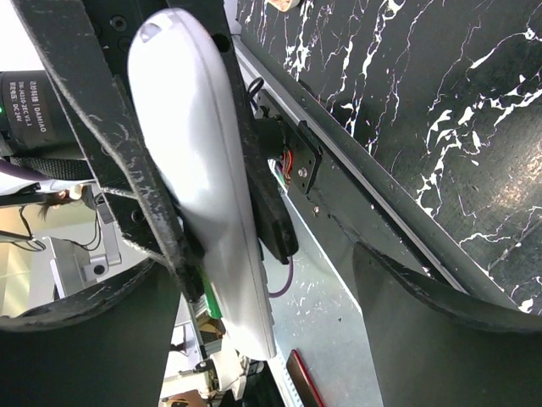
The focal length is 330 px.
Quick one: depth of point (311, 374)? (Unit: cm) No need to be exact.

57

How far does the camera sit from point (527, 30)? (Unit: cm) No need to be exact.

20

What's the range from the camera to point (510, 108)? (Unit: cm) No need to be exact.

22

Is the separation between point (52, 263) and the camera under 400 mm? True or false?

false

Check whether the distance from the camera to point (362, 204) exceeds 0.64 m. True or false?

false

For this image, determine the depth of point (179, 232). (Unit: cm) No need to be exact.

9

